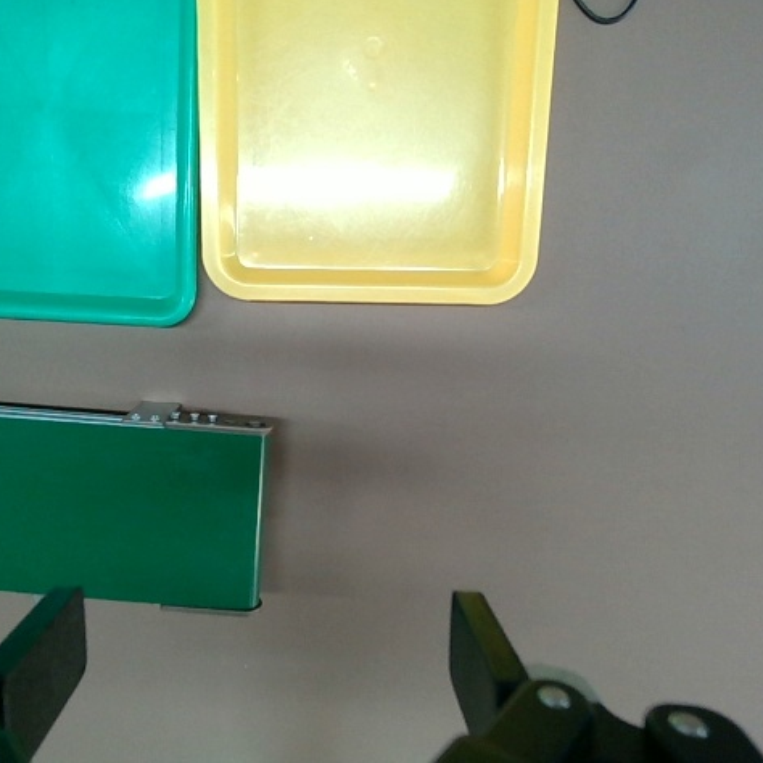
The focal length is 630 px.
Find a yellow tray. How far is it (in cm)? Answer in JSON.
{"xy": [375, 136], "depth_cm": 49.8}
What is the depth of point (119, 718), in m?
0.61
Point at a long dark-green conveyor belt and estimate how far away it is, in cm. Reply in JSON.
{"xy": [21, 498], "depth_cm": 49.1}
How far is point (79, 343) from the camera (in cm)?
53.5
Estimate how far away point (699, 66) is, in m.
0.48
